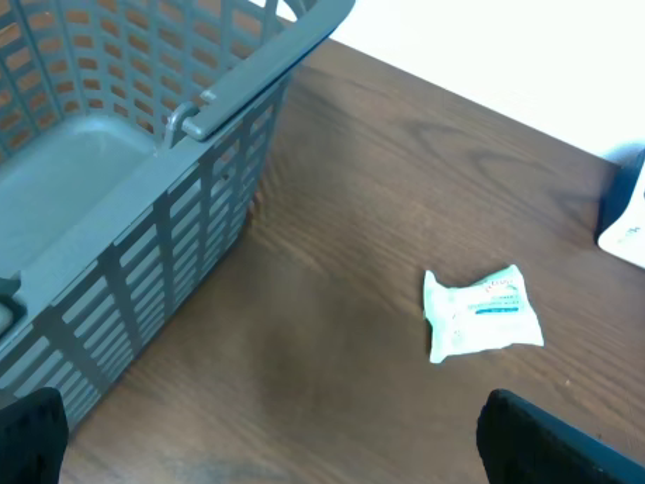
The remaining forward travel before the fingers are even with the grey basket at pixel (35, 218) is thirteen inches.
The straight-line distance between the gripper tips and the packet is fifteen inches.
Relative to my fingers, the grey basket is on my left.
